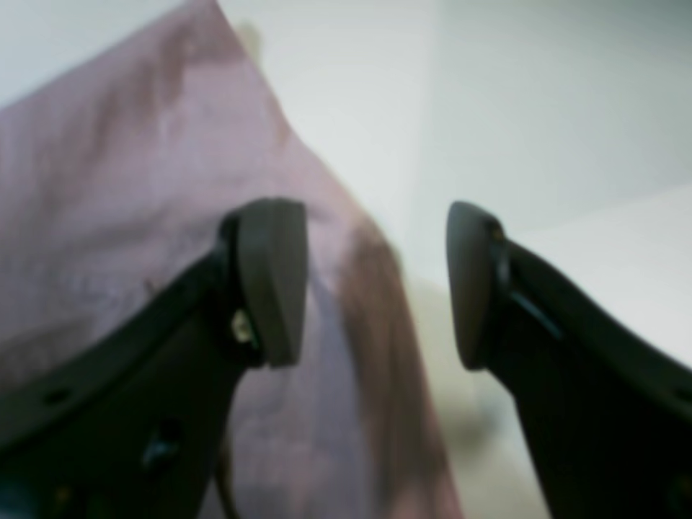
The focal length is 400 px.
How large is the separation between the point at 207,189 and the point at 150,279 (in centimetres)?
4.0

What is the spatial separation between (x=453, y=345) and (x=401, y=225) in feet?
0.164

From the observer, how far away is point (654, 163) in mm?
144

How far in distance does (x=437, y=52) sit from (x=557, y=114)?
5.7 centimetres

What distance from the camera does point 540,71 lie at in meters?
0.158

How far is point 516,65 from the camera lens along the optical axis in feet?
0.525

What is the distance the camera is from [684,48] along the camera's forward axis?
0.492ft

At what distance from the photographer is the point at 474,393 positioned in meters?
0.140

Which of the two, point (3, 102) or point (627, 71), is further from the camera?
point (3, 102)

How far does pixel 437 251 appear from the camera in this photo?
0.152 metres

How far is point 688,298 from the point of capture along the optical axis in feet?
0.439

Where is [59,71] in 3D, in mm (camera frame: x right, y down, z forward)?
(-133, -88, 193)

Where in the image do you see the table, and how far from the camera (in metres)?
[561, 109], 0.154 metres

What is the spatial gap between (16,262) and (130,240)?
47 mm

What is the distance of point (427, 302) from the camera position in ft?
0.471

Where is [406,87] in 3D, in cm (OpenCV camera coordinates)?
(2.6, -7.3, 16.6)
